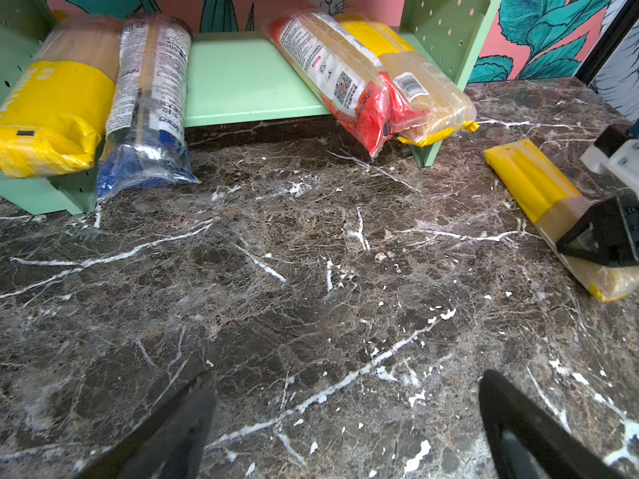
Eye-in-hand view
**Question:** Looking from the camera, should the label 'the red-ended pack near x=338, y=67 is on the right of the yellow-ended pack near x=47, y=123' be rejected?
(A) yes (B) no
**Answer:** B

**Question:** If things can only be pushed leftward in the camera's view, which of the red-ended pack near x=338, y=67 or the yellow-ended pack near x=47, y=123 should be pushed to widen the gap between them?
(A) the yellow-ended pack (B) the red-ended pack
**Answer:** A

